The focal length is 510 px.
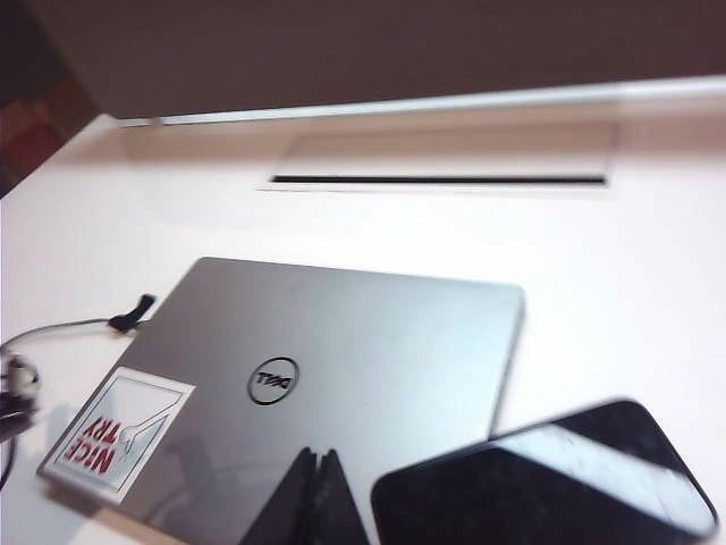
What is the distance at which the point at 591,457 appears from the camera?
10.94 inches

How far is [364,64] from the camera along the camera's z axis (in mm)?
600

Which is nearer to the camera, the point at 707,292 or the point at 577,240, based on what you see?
the point at 707,292

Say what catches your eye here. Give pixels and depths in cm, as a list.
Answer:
- phone (545, 489): 27.1 cm

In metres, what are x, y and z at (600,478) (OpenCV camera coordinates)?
(0.120, 0.108, 0.269)

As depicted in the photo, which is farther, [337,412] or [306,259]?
[306,259]

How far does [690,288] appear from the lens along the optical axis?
355mm

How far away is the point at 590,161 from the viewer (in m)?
0.477

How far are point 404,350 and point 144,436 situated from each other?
7.94 inches

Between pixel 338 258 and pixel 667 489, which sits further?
pixel 338 258

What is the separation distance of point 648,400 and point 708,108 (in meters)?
0.323

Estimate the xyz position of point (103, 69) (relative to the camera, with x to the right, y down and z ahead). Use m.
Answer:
(-0.396, -0.299, 0.772)

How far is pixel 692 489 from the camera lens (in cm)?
26.0

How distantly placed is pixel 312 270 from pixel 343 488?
37.5cm

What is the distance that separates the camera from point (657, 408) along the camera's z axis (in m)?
0.306

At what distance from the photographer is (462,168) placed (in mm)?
528

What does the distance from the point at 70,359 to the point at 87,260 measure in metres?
0.162

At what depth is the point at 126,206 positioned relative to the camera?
0.690 metres
